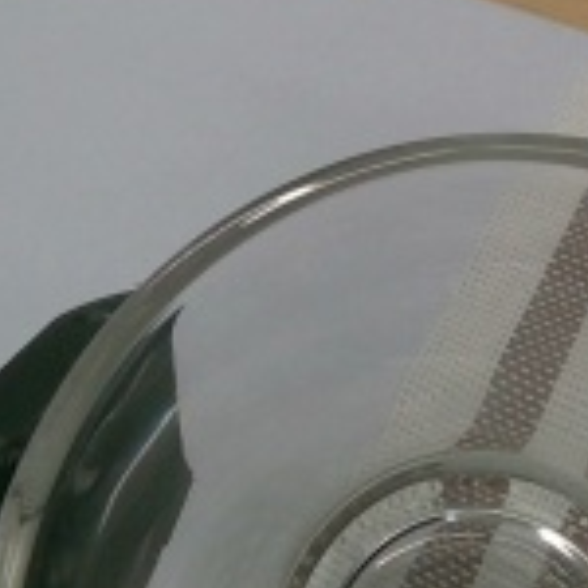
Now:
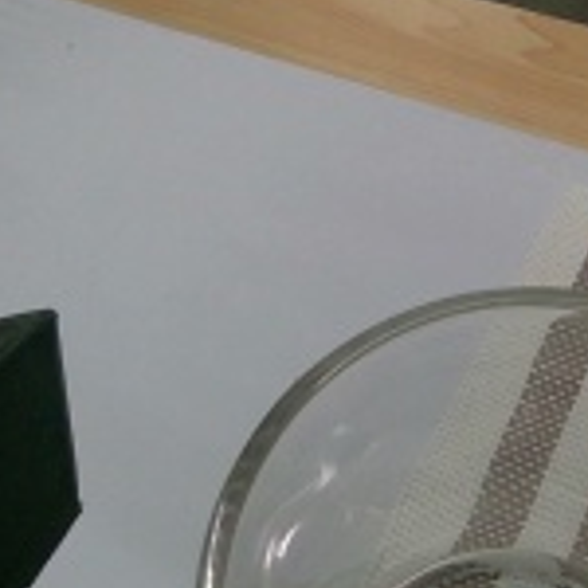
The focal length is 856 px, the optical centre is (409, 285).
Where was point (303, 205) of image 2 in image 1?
[288, 89]
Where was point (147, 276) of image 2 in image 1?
[110, 161]
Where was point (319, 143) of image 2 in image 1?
[307, 21]
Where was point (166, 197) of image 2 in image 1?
[133, 75]
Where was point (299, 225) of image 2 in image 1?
[283, 110]
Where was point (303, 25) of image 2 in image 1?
out of view
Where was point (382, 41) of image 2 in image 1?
out of view
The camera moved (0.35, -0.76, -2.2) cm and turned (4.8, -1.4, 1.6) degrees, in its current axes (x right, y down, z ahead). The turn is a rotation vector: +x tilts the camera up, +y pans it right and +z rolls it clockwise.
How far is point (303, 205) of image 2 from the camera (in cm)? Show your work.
Same point in image 1: (288, 89)
Lens distortion: small
With the camera's turn undone = (288, 89) rotated by (-4.8, 1.4, -1.6) degrees = (307, 167)
Disparity in y = 167 - 205 = -38 px
Pixels from centre = 167 - 285 = -118 px
Depth = (focal length × move down - pixels from centre × move ahead) / disparity = (856 × (-0.76) - (-118) × (-2.2)) / (-38) = (-650.56 - 259.6) / (-38) = -910.16 / (-38) = 24.0 cm
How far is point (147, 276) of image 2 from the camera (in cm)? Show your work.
Same point in image 1: (110, 161)
Lens distortion: small
With the camera's turn undone = (110, 161) rotated by (-4.8, 1.4, -1.6) degrees = (133, 242)
Disparity in y = 242 - 276 = -34 px
Pixels from centre = 242 - 285 = -43 px
Depth = (focal length × move down - pixels from centre × move ahead) / disparity = (856 × (-0.76) - (-43) × (-2.2)) / (-34) = (-650.56 - 94.6) / (-34) = -745.16 / (-34) = 21.9 cm
